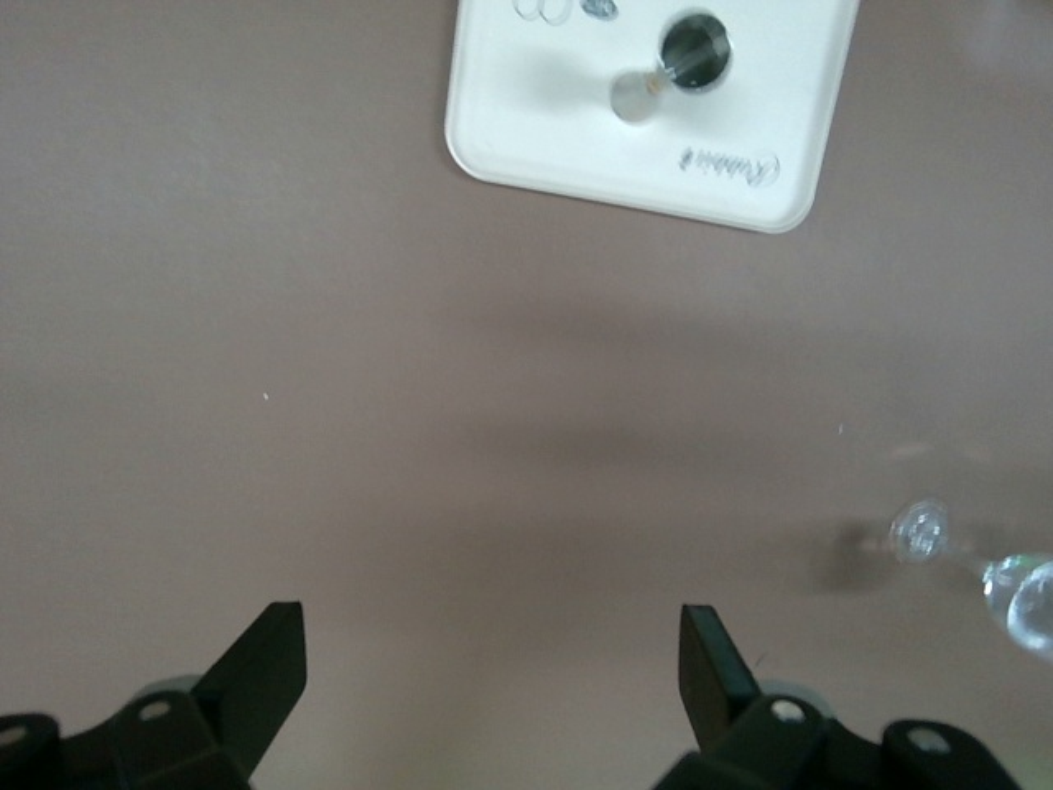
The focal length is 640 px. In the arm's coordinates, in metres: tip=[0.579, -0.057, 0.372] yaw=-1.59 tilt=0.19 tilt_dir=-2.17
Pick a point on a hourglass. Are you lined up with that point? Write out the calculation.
Hourglass: at (673, 63)
Spot straight below the gripper: (447, 393)
Gap right in the image ≈ 0.144 m
Gap up in the image ≈ 0.221 m
Image right, in the arm's axes = (cos(yaw), sin(yaw)) = (cos(-1.59), sin(-1.59)) = (-0.019, -1.000)
Image up, in the arm's axes = (-sin(yaw), cos(yaw)) = (1.000, -0.019)
Move = gap right * image right + gap up * image up = 0.144 * (-0.019, -1.000) + 0.221 * (1.000, -0.019) = (0.218, -0.148) m
Target = tip + move = (0.579, -0.057) + (0.218, -0.148) = (0.797, -0.205) m
Length of the move = sqrt(0.218^2 + (-0.148)^2) = 0.263 m
Lined up (within 0.02 m)? 0.263 >= 0.02, so no
